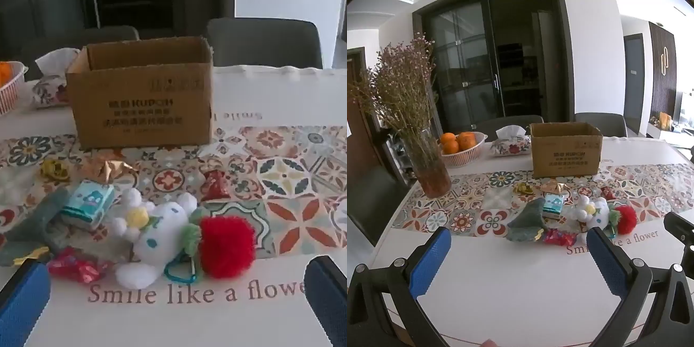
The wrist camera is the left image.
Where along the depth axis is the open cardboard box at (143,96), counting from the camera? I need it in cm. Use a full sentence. The camera is separated from the open cardboard box at (143,96) by 49.0 centimetres.
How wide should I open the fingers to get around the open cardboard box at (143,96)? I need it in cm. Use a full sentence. The real-world width of the open cardboard box at (143,96) is close to 23.3 centimetres.
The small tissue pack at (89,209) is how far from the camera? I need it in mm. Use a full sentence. The distance from the camera to the small tissue pack at (89,209) is 419 millimetres.
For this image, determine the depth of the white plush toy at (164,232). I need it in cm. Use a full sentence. Looking through the camera, the white plush toy at (164,232) is about 35.5 centimetres away.
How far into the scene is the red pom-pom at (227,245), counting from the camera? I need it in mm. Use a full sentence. The camera is separated from the red pom-pom at (227,245) by 336 millimetres.
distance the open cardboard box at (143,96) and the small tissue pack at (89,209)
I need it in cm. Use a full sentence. The real-world distance between the open cardboard box at (143,96) and the small tissue pack at (89,209) is approximately 19.5 centimetres.
